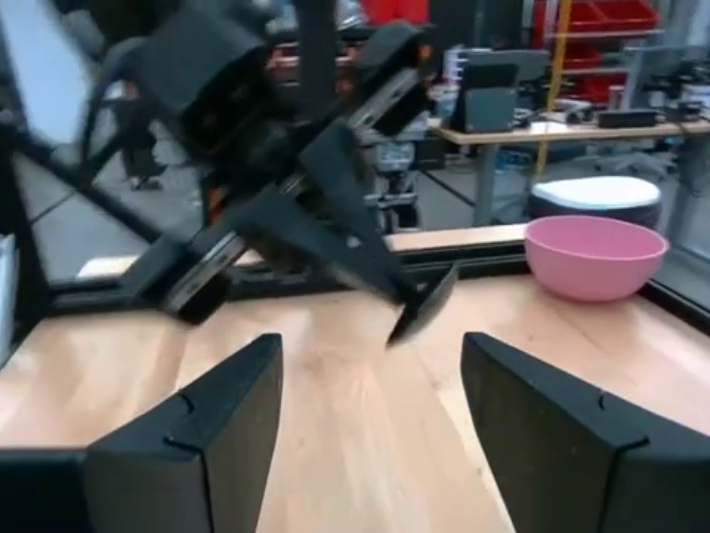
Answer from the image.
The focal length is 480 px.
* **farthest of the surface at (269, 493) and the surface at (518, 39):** surface at (518, 39)
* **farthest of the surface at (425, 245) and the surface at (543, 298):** surface at (425, 245)
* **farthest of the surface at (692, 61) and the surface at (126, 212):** surface at (692, 61)
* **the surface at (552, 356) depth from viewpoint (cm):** 48
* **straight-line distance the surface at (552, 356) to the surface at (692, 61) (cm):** 323
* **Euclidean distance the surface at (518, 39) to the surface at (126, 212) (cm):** 499
